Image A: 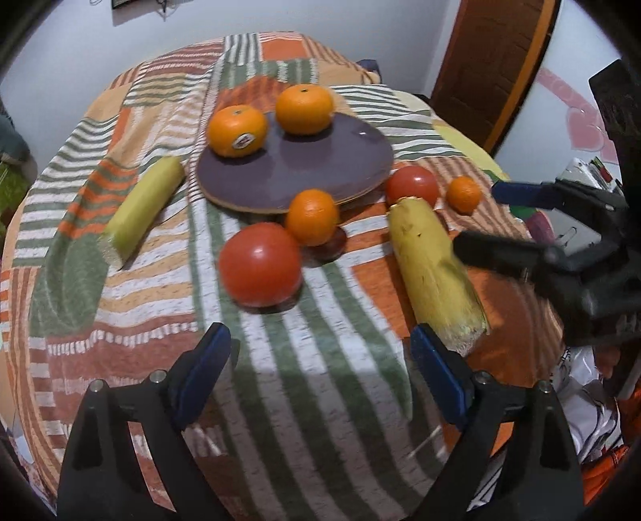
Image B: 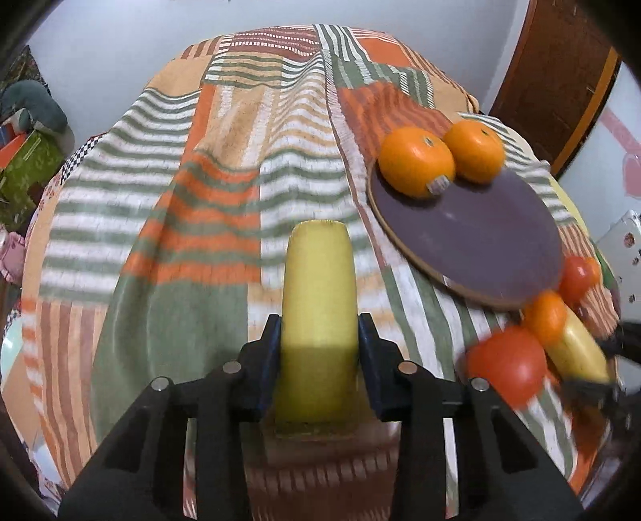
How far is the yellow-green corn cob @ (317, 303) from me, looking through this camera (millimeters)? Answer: Close to 105mm.
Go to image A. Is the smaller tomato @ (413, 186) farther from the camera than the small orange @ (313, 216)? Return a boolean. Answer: True
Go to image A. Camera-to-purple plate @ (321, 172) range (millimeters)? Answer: Roughly 220mm from the viewpoint.
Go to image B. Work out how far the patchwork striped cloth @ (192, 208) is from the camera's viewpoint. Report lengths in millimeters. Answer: 161mm.
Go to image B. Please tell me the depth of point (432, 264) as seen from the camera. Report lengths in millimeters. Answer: 140mm or so.
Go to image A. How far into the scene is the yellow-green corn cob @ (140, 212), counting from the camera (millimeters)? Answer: Somewhere near 159mm.
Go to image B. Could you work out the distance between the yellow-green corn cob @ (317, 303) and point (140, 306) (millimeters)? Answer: roughly 102mm
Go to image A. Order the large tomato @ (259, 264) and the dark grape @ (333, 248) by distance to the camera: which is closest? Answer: It's the large tomato.
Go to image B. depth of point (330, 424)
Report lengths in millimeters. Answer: The camera is 86mm from point (330, 424).
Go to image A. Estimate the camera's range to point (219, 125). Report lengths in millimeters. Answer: The depth is 198mm.
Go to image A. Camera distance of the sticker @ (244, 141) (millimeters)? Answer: 206mm from the camera.
